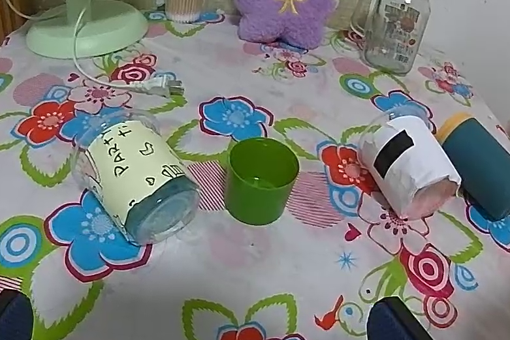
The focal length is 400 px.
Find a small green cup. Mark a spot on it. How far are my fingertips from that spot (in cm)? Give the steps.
Where the fingertips would meet: pixel (197, 282), depth ≈ 13.1 cm
Small green cup: pixel (260, 166), depth ≈ 31.8 cm
Forward = object depth - fingertip depth = 31.8 - 13.1 = 18.7 cm
Right of the fingertips ≈ 5.0 cm
Down from the fingertips ≈ -4.4 cm
Total distance = √(forward² + right² + down²) = √(18.7² + 5.0² + (-4.4)²) = 19.9 cm
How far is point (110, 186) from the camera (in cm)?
25.8
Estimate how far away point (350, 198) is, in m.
0.333
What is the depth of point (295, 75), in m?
0.479
